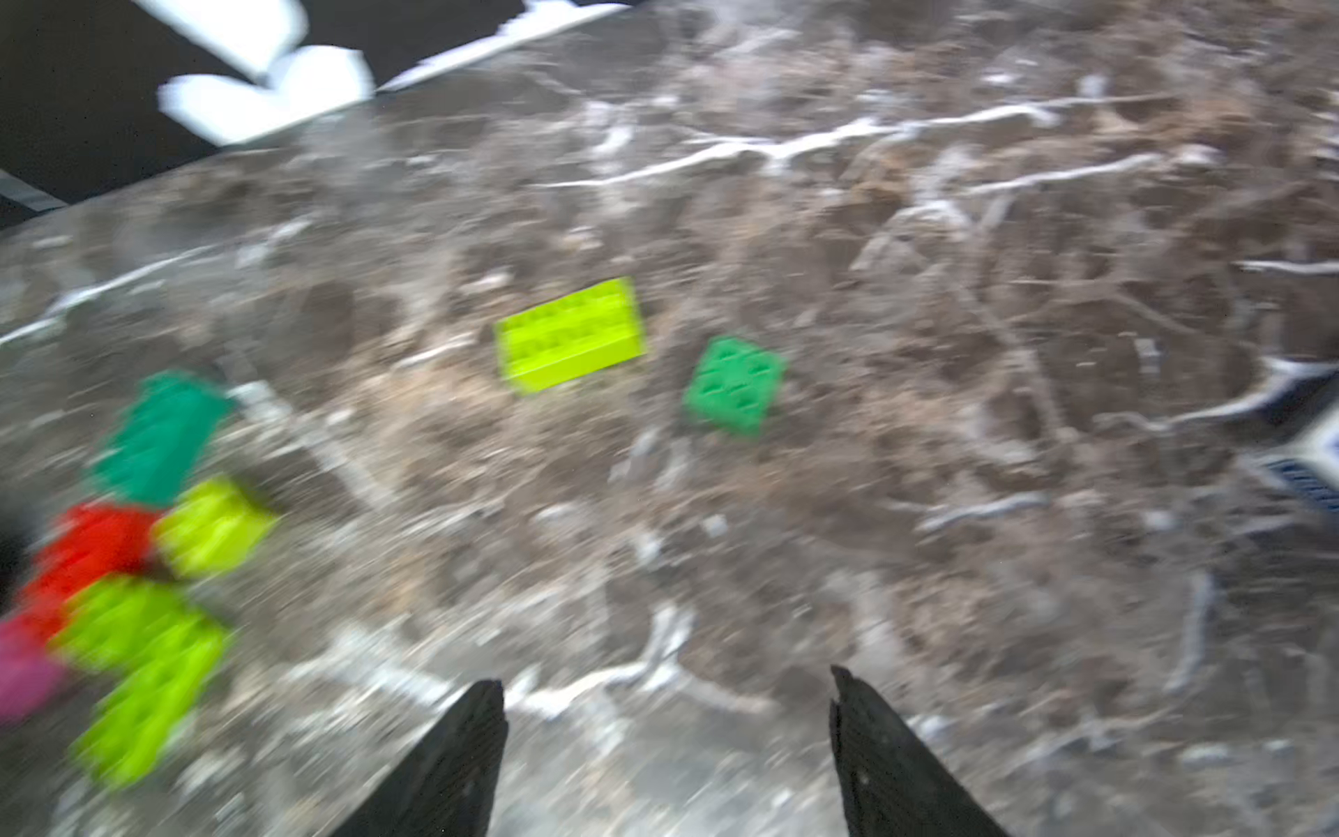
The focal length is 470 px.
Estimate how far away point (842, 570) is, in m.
0.193
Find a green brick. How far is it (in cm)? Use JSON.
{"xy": [160, 440], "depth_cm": 24.9}
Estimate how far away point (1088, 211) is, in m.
0.222
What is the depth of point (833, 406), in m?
0.214
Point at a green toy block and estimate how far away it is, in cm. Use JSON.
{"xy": [574, 335], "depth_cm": 22.5}
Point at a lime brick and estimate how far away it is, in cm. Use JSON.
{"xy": [206, 536], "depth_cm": 22.5}
